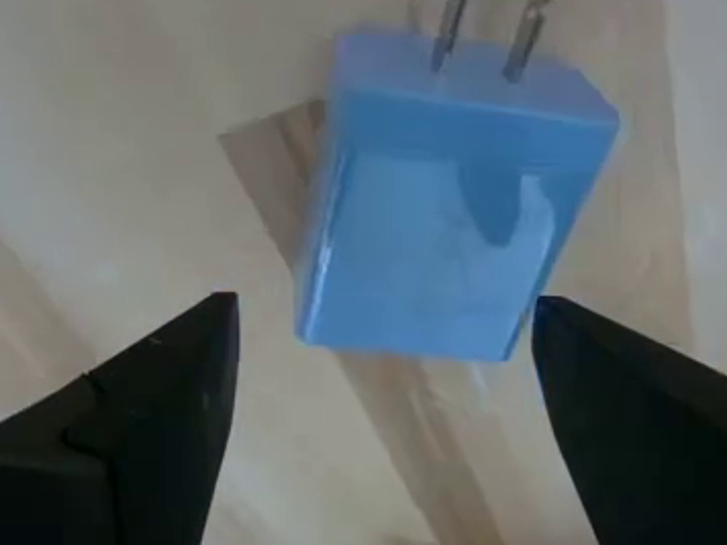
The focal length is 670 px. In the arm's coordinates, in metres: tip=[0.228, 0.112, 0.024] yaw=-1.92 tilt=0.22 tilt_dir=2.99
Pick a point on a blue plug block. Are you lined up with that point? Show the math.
Blue plug block: at (462, 154)
Going straight down, the gripper lands at: (381, 281)
Gap right in the image ~ 0.012 m
Gap up in the image ~ 0.026 m
Image right, in the arm's axes = (cos(yaw), sin(yaw)) = (cos(-1.92), sin(-1.92)) = (-0.342, -0.940)
Image up, in the arm's axes = (-sin(yaw), cos(yaw)) = (0.940, -0.342)
Move = gap right * image right + gap up * image up = 0.012 * (-0.342, -0.940) + 0.026 * (0.940, -0.342) = (0.020, -0.020) m
New position = tip + move = (0.228, 0.112) + (0.020, -0.020) = (0.248, 0.092) m
Length of the move = sqrt(0.020**2 + (-0.020)**2) = 0.028 m
Lined up (within 0.02 m)? 0.028 >= 0.02, so no
